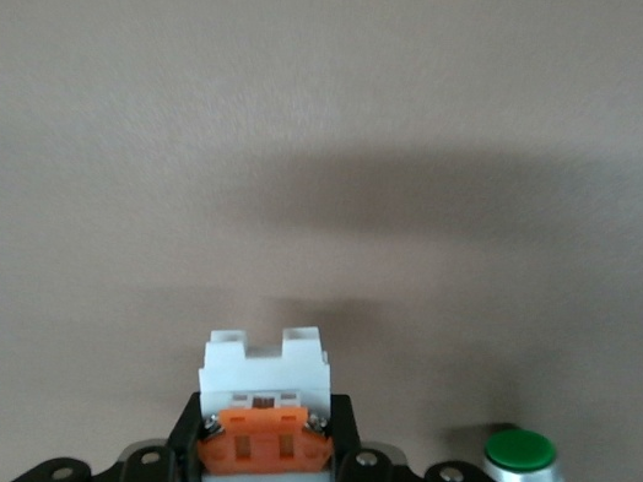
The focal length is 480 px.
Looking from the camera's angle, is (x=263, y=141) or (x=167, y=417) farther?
(x=167, y=417)

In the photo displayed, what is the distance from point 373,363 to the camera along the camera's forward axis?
196mm

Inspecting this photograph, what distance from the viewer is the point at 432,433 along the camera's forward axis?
7.84 inches

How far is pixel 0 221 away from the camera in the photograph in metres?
0.194

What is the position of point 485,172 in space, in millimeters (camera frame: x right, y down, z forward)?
(61, -26, 182)

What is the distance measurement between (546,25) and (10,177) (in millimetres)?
214

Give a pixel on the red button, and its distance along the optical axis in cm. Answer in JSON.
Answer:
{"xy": [264, 413], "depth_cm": 13.6}

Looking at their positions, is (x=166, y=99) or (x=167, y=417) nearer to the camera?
(x=166, y=99)

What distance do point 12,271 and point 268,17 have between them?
14.9 centimetres

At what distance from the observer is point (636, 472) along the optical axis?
19.7 cm

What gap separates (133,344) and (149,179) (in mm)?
71

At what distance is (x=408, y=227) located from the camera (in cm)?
18.6

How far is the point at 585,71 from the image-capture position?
0.573 feet

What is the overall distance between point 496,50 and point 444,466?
14.1cm

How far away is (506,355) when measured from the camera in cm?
19.2

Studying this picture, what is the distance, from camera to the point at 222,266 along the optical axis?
19.2 centimetres

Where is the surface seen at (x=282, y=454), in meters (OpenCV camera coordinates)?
(-0.011, 0.063, 0.136)
